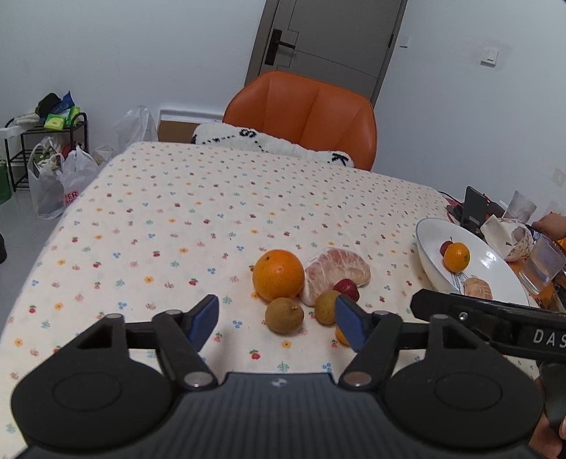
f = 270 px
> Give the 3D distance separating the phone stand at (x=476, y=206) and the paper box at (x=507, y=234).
11.0 cm
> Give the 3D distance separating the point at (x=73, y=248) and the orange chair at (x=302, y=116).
78.0 cm
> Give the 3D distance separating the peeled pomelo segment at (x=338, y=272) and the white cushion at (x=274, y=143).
59.0 cm
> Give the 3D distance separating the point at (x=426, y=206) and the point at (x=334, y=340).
43.3 cm
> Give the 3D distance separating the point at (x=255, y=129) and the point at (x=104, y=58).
127.3 cm
